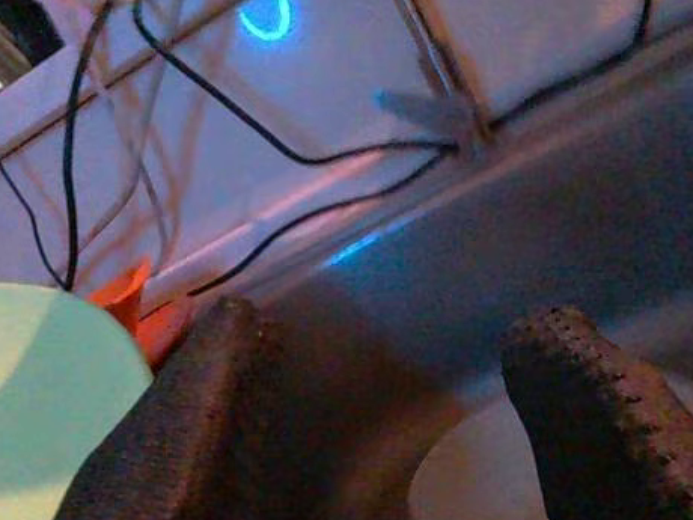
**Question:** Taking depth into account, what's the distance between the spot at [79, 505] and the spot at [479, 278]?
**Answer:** About 15.5 inches

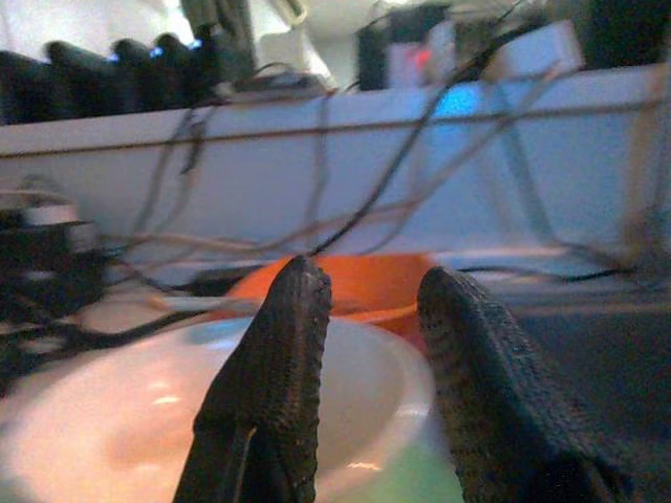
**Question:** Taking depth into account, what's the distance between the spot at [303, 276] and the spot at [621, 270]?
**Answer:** About 20.7 inches

